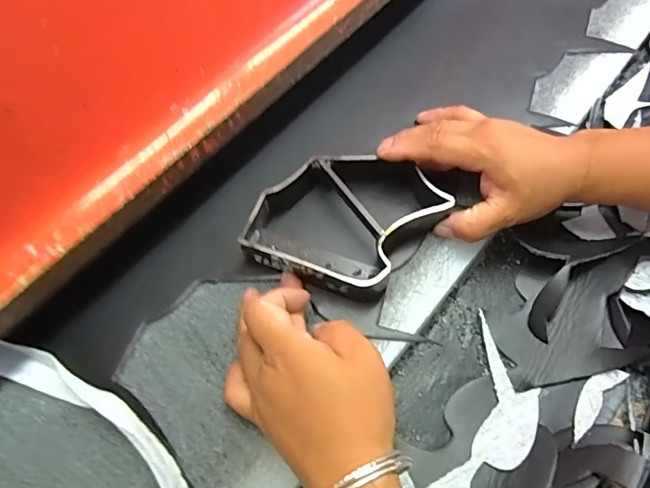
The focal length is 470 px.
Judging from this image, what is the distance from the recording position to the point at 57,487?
1.011 ft

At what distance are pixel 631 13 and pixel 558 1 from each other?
7.4 centimetres

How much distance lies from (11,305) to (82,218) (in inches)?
2.52

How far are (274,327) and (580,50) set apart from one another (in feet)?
1.294

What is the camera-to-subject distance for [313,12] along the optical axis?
0.374m

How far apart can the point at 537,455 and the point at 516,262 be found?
0.150 metres

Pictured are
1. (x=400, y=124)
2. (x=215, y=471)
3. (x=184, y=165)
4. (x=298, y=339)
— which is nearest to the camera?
(x=298, y=339)

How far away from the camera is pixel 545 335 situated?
34.8cm

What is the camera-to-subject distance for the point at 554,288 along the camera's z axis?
35.1 centimetres

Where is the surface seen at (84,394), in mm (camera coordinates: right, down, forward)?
(-156, 98, 322)

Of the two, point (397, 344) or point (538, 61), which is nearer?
point (397, 344)

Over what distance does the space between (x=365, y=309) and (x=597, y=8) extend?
1.307 feet

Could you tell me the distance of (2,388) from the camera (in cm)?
33.4

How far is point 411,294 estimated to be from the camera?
13.56 inches

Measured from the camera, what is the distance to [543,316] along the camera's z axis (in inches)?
13.82

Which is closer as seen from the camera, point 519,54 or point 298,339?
point 298,339

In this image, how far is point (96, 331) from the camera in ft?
1.130

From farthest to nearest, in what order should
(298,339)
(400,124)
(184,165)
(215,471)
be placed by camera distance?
(400,124)
(184,165)
(215,471)
(298,339)

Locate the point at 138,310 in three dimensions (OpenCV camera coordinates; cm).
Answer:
(-13.3, 4.8, 35.2)

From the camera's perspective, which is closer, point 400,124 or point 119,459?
point 119,459

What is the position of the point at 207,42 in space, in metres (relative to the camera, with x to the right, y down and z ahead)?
(-0.078, -0.136, 0.324)

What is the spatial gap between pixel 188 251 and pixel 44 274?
0.095m

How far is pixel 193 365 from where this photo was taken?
33.5cm
